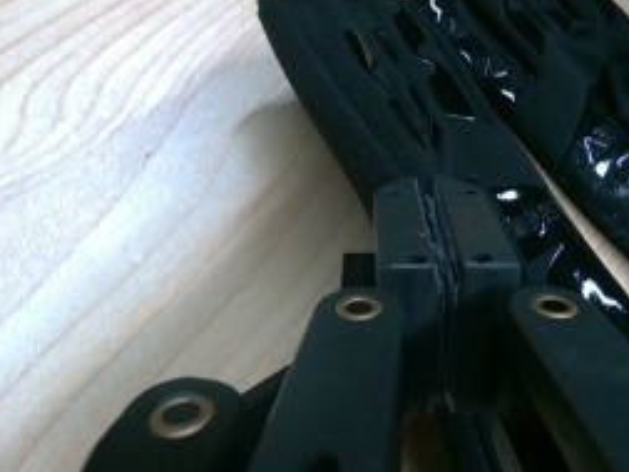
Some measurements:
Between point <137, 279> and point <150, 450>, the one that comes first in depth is point <150, 450>.
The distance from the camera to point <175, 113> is fifteen centimetres.
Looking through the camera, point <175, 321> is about thirteen centimetres away.
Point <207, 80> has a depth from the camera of sixteen centimetres.
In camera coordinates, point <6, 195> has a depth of thirteen centimetres.
